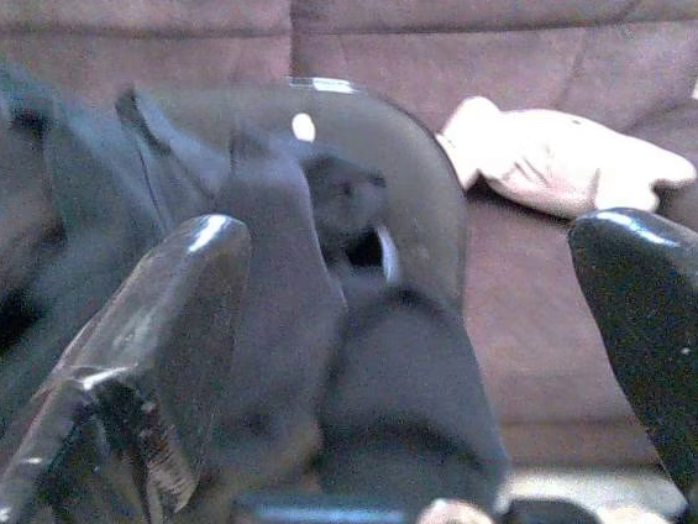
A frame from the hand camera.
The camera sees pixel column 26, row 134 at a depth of two hundred nineteen millimetres.
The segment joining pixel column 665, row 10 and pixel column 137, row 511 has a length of one thousand two hundred seventy-five millimetres.
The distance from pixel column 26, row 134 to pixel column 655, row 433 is two hundred fifty-four millimetres.
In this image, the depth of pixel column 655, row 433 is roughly seventy-six millimetres.
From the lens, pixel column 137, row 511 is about sixty-two millimetres away.
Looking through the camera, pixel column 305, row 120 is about four hundred ninety millimetres away.
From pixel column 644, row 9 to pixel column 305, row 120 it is nine hundred one millimetres.
